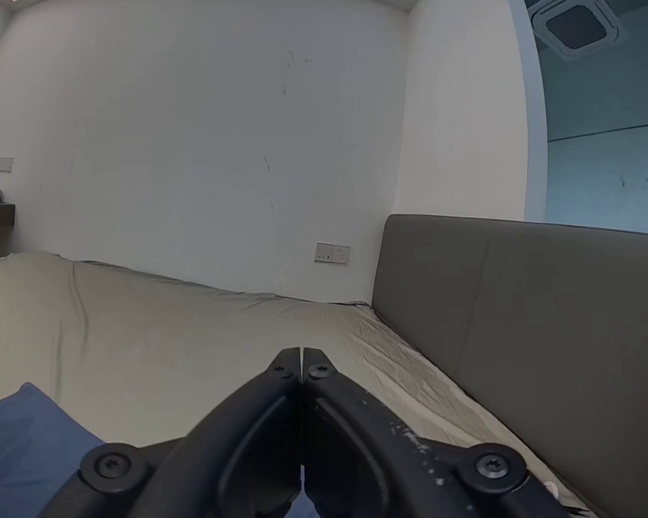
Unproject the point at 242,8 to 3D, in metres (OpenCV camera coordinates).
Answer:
(-0.438, -1.390, 1.048)

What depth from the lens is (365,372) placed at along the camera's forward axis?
781mm

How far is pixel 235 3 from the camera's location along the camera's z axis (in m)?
1.031

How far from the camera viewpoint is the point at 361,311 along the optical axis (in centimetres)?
135.1

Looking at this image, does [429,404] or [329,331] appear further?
[329,331]

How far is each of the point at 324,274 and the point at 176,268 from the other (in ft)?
2.474

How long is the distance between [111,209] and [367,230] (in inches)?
53.27

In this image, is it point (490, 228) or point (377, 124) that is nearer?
point (490, 228)

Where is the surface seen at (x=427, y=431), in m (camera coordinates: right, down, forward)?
(0.239, 0.399, 0.529)

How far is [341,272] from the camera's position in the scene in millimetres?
1415

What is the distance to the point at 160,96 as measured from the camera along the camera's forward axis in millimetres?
1064

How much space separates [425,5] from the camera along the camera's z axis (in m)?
1.041

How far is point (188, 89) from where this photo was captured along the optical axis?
3.578 ft

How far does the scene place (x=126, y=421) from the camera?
0.375 m

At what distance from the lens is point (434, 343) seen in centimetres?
84.8

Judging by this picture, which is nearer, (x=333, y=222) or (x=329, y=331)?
(x=329, y=331)

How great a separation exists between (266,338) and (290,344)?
85 millimetres

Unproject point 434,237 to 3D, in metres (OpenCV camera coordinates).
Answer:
(0.396, -0.073, 0.930)

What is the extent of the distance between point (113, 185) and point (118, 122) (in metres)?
0.347

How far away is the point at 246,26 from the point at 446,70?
107.3 centimetres

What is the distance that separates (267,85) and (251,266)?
3.039ft
